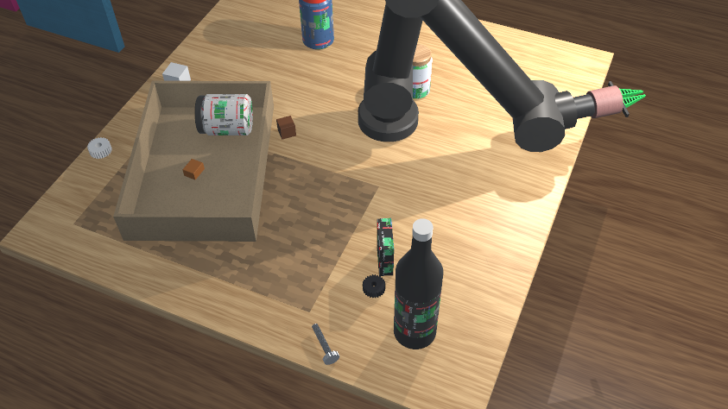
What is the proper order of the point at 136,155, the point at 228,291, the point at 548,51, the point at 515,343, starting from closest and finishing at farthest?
the point at 228,291, the point at 136,155, the point at 548,51, the point at 515,343

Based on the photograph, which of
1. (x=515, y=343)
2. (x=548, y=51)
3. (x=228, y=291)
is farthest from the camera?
(x=515, y=343)

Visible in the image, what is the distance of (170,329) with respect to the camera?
2.135 m

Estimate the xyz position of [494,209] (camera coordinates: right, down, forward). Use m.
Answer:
(0.260, 0.010, 1.547)

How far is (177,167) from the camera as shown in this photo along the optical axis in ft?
5.330

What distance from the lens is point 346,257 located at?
147.7 cm

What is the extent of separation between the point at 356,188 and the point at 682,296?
1.130m

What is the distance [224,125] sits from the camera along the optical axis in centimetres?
162.6

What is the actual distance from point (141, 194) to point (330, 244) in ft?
1.346

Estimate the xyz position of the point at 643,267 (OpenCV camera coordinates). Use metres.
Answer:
(0.811, 0.184, 2.246)

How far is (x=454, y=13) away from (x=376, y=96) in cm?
24.5

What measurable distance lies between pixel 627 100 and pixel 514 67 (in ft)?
0.904

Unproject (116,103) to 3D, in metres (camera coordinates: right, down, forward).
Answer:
(-0.869, -0.353, 2.715)

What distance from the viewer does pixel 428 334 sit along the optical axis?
4.335ft

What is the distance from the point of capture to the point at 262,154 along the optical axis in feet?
5.159

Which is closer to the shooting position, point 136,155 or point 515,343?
point 136,155

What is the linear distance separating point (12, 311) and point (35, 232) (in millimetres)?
778

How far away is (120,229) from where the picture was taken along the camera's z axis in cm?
148.2

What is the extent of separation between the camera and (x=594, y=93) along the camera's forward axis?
1.584 meters

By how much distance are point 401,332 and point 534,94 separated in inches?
22.06

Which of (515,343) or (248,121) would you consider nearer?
(248,121)

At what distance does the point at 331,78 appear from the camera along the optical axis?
1.801 m
